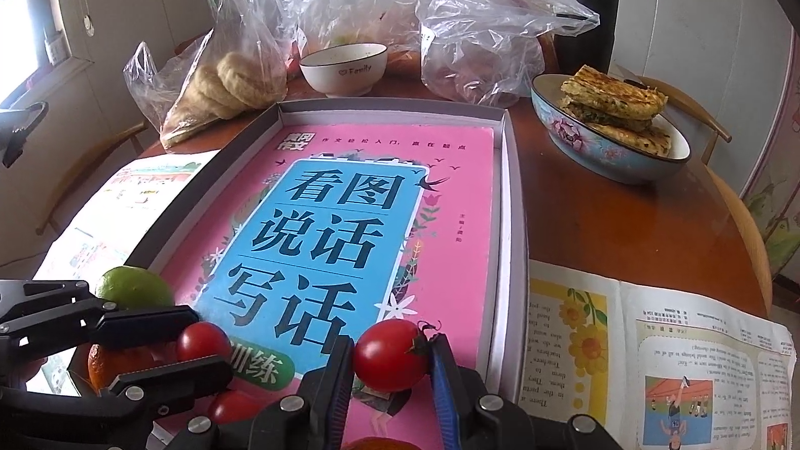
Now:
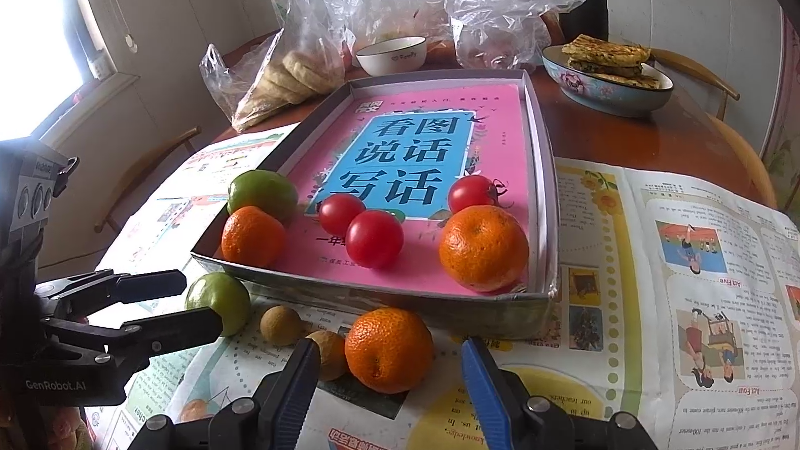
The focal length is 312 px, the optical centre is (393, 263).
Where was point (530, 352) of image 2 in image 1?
out of view
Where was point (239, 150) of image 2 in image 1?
[155, 178]
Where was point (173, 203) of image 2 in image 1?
[85, 243]
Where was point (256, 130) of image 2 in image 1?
[180, 150]
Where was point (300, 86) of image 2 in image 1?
[231, 99]
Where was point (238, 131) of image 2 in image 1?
[164, 147]
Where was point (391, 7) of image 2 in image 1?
[351, 5]
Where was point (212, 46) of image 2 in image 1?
[143, 45]
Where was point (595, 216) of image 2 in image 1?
[568, 379]
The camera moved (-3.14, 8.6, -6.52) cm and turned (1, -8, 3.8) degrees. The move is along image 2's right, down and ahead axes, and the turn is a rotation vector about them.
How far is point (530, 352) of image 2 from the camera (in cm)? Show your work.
Match in image 1: out of view, so can't triangulate
Depth ≈ 13.7 cm
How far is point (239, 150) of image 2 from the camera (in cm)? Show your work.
Match in image 1: (155, 178)
Lens distortion: too large to triangulate
Depth ≈ 40.3 cm
